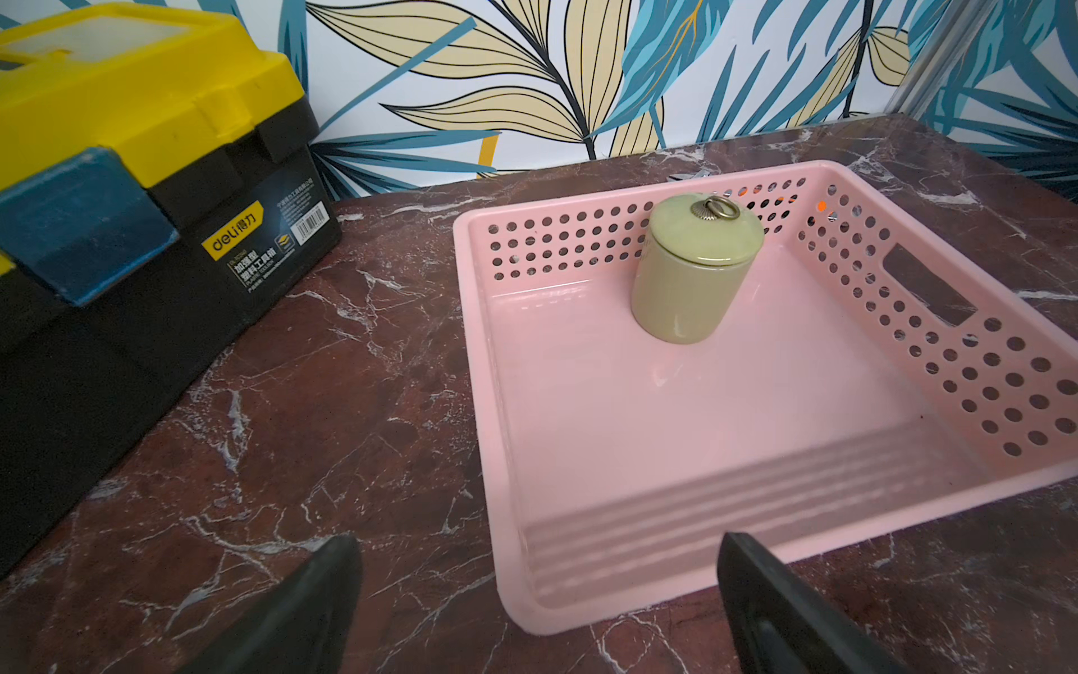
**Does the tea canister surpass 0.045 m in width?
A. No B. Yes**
B

